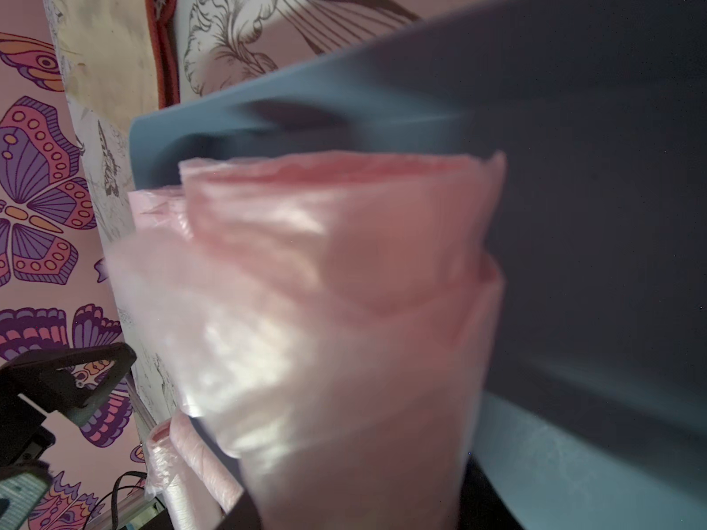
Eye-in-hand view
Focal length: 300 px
What's the z-distance of the surface at [648, 208] from the camera?
1. 94 mm 2. 44 mm 3. 65 mm
Answer: 3
Measure how far the surface at [568, 419] and the surface at [648, 208] are from each other.
1. 115 mm 2. 31 mm 3. 60 mm 4. 220 mm
Answer: 3
Compute the depth of the surface at [543, 411] in camera coordinates.
1. 11 mm 2. 22 mm 3. 91 mm 4. 45 mm
Answer: 3
Give me the range from the camera to the surface at [617, 257].
1. 33 mm 2. 70 mm
Answer: 2
Tell me the distance from the camera to the surface at [568, 419].
1. 87 mm 2. 28 mm 3. 50 mm 4. 16 mm
Answer: 1
What's the z-distance of the surface at [559, 224] from the camera?
1. 77 mm 2. 26 mm 3. 15 mm 4. 44 mm
Answer: 1
